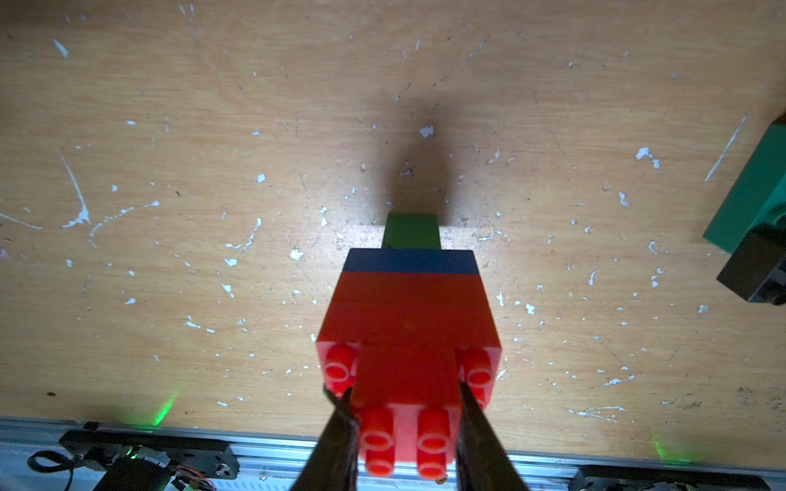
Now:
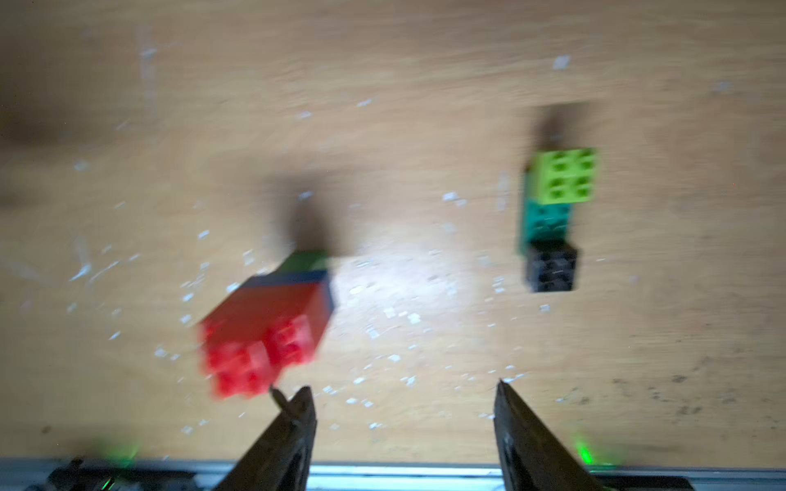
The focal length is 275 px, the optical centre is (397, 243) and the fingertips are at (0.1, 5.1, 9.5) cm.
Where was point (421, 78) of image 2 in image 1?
out of view
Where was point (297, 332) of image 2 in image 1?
[492, 372]
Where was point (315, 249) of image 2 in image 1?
[424, 213]
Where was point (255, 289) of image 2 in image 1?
[378, 277]
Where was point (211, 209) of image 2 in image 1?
[274, 141]
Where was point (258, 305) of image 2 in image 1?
[404, 314]
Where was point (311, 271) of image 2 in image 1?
[444, 252]
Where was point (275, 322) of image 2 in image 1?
[459, 355]
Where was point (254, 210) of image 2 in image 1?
[341, 148]
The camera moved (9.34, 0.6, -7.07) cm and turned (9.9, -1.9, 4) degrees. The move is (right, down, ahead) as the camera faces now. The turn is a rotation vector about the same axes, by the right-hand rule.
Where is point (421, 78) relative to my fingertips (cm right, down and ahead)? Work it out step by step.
Same point in image 1: out of view, so can't triangulate
Depth ≈ 19.4 cm
Right of the camera ≈ 1.7 cm
Down from the camera ≈ -10.9 cm
Offset = (right, down, depth) − fingertips = (1.7, -10.9, 19.4) − (0.1, 5.1, 9.5) = (1.6, -16.0, 9.9) cm
Between the fingers? no
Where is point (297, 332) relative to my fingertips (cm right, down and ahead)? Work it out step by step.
Same point in image 1: (492, 372)
Lens distortion: small
Corrected for the turn = (492, 372) rotated by (-9.9, 1.9, -4) degrees = (525, 430)
Shift in x = 525 − 297 = 228 px
Pixels from centre = 525 − 397 = 128 px
Depth = (focal length × move right − pixels from centre × move ahead) / shift = (275 × 9.34 − 128 × (-7.07)) / 228 = (2568.5 − (-904.96)) / 228 = 3473.46 / 228 = 15.2 cm
Right of the camera ≈ -5.6 cm
Down from the camera ≈ 4.6 cm
Offset = (right, down, depth) − fingertips = (-5.6, 4.6, 15.2) − (0.1, 5.1, 9.5) = (-5.7, -0.5, 5.7) cm
Between the fingers? no
